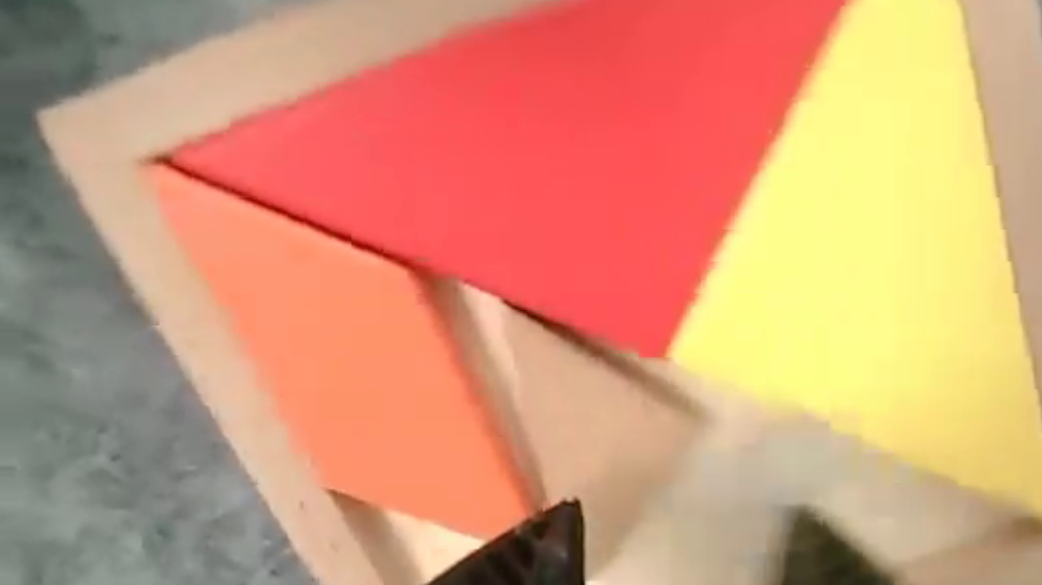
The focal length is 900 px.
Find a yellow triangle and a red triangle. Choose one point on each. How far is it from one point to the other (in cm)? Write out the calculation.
Yellow triangle: at (859, 304), depth ≈ 12.6 cm
Red triangle: at (555, 158), depth ≈ 11.6 cm
Gap across the image ≈ 4.5 cm
Depth gap = 12.6 - 11.6 = 1.0 cm
Distance = sqrt(gap across the image^2 + depth gap^2) = sqrt(4.5^2 + 1.0^2) = 4.6 cm
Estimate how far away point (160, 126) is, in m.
0.112
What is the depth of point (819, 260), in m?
0.123
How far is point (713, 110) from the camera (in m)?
0.115
